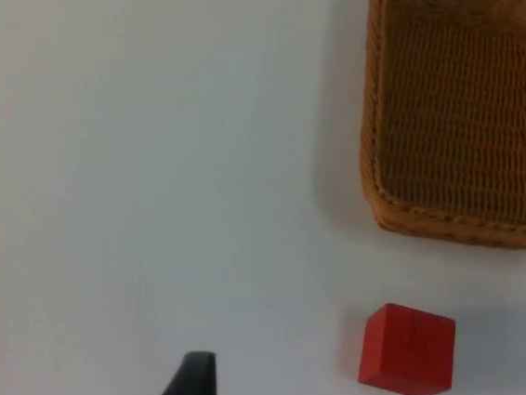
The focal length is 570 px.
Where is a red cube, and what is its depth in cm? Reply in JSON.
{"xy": [406, 350], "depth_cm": 38.1}
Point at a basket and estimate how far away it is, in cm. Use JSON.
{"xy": [442, 121], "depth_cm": 51.1}
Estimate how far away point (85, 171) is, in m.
0.467
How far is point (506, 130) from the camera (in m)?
0.512
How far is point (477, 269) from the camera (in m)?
0.464
